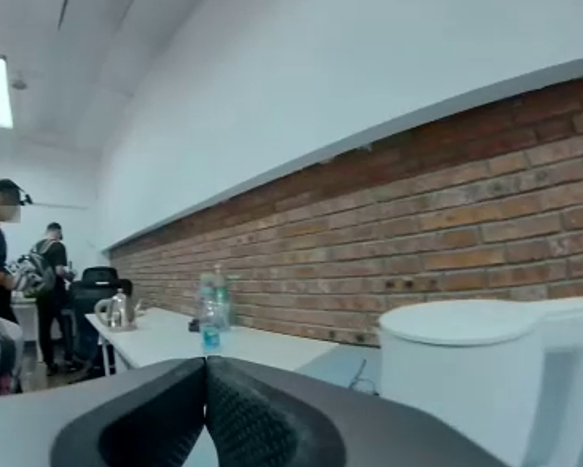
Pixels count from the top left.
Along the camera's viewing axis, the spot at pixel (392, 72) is 674 mm out.
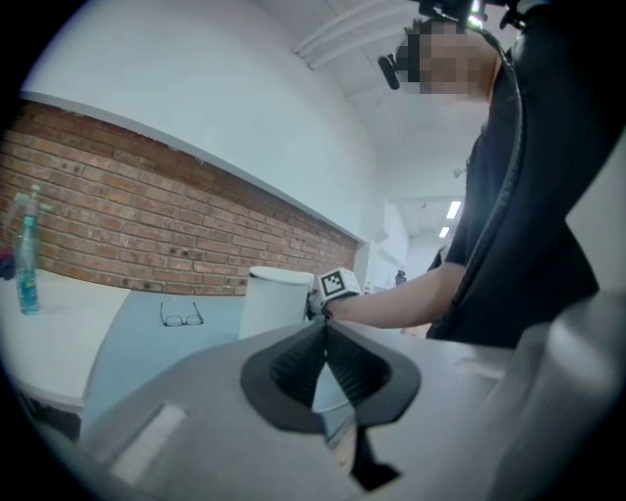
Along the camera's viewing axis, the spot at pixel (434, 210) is 3281 mm out.
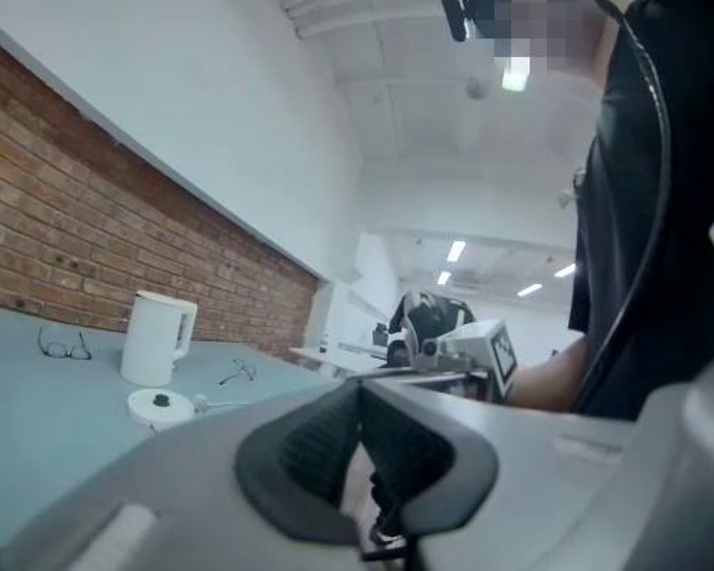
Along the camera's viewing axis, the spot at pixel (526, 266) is 4169 mm out.
